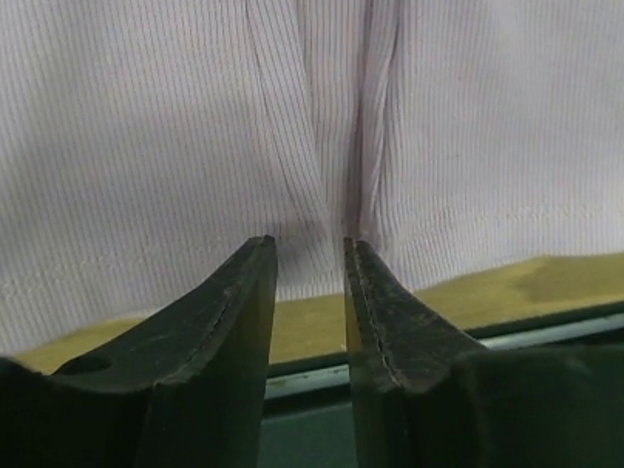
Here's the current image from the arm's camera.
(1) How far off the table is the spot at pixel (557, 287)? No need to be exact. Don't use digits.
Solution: Zero centimetres.
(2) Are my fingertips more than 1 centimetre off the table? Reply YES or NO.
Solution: YES.
